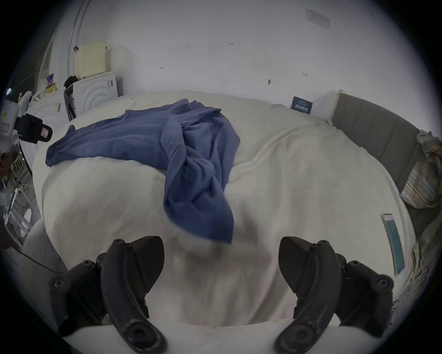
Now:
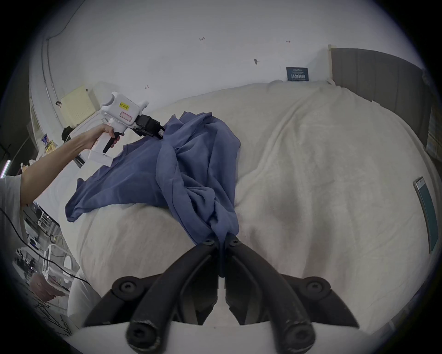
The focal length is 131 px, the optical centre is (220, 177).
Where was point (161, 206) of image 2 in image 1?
[158, 167]
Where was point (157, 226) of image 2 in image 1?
[149, 183]
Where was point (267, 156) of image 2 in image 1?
[260, 155]
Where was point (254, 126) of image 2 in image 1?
[253, 132]
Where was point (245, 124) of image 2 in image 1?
[246, 128]
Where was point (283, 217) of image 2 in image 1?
[267, 200]
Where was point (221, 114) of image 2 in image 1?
[226, 114]
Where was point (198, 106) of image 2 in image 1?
[205, 101]
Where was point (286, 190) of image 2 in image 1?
[271, 182]
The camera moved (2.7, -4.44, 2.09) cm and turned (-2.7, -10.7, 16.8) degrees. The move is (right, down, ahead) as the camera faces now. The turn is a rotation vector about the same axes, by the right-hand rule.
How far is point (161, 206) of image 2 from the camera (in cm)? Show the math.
Same point in image 1: (158, 167)
Lens distortion: too large to triangulate
Depth ≈ 18.6 cm
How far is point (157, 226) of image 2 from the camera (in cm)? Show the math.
Same point in image 1: (149, 183)
Lens distortion: too large to triangulate
Depth ≈ 16.2 cm
